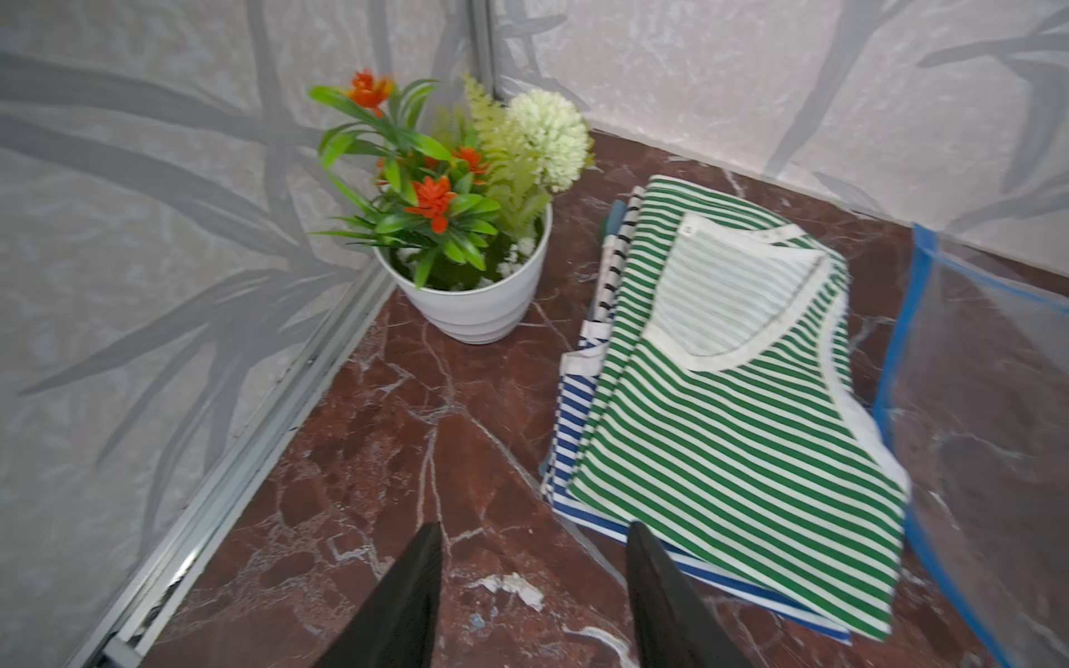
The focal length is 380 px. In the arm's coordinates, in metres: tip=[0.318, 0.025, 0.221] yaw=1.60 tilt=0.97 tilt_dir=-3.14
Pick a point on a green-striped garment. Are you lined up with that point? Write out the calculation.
Green-striped garment: pixel (732, 448)
Spot straight below the gripper: (524, 548)
Offset right in the picture ≈ 0.145 m
Offset up in the picture ≈ 0.056 m
Picture right, in the arm's axes = (cos(yaw), sin(yaw)) = (cos(1.60), sin(1.60)) = (-0.029, 1.000)
Picture up, in the arm's axes = (-sin(yaw), cos(yaw)) = (-1.000, -0.029)
Move = offset right × picture right + offset up × picture up = 0.145 × (-0.029, 1.000) + 0.056 × (-1.000, -0.029) = (-0.060, 0.143) m
Goal = tip + move = (0.318, 0.025) + (-0.060, 0.143) = (0.258, 0.168) m
Distance to move = √((-0.060)² + 0.143²) = 0.155 m
Lined up (within 0.02 m)? 0.155 ≥ 0.02, so no
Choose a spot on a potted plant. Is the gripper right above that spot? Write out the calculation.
Potted plant: pixel (454, 221)
Spot straight below the gripper: (524, 548)
Offset right in the picture ≈ -0.045 m
Offset up in the picture ≈ 0.164 m
Picture right, in the arm's axes = (cos(yaw), sin(yaw)) = (cos(1.60), sin(1.60)) = (-0.029, 1.000)
Picture up, in the arm's axes = (-sin(yaw), cos(yaw)) = (-1.000, -0.029)
Move = offset right × picture right + offset up × picture up = -0.045 × (-0.029, 1.000) + 0.164 × (-1.000, -0.029) = (-0.163, -0.050) m
Goal = tip + move = (0.318, 0.025) + (-0.163, -0.050) = (0.155, -0.025) m
Distance to move = √((-0.163)² + (-0.050)²) = 0.170 m
Lined up (within 0.02 m)? 0.170 ≥ 0.02, so no
